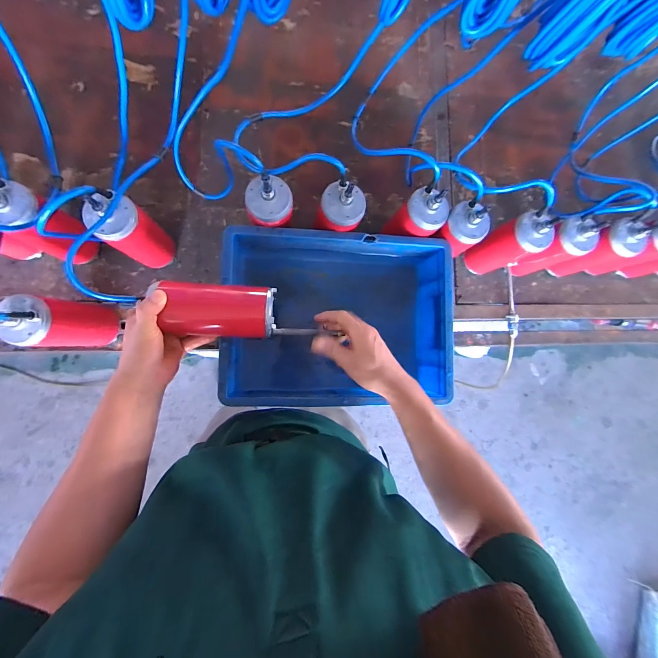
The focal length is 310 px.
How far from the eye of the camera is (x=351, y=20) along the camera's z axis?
0.711m

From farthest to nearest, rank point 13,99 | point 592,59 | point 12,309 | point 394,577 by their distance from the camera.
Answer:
point 592,59 > point 13,99 > point 12,309 > point 394,577

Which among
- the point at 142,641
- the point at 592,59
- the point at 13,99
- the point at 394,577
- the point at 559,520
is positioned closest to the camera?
the point at 142,641

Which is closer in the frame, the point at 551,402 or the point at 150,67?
the point at 150,67

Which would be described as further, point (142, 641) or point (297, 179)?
point (297, 179)

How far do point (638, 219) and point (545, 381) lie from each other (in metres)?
1.240

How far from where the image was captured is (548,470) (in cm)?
149.5

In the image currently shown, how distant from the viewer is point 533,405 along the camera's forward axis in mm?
1542

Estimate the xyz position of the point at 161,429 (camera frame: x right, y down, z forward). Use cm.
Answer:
(-71.3, 42.5, 130.7)

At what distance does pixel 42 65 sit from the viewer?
22.45 inches

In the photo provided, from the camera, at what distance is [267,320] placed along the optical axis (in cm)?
43.7

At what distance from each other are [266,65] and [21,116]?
19.29 inches

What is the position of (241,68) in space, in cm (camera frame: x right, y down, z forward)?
(-18.2, -54.0, 63.8)

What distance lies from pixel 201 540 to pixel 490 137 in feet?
3.061

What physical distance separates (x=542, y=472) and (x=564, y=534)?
30.5cm

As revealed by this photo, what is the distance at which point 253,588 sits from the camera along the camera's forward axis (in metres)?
0.208

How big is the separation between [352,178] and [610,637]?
231.7cm

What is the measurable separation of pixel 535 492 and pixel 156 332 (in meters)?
1.832

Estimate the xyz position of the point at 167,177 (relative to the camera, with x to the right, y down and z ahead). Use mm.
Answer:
(-335, -314, 638)

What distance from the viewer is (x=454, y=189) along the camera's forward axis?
722 mm

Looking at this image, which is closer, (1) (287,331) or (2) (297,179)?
(1) (287,331)

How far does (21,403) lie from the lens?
50.29 inches

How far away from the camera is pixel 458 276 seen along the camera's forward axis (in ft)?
2.318
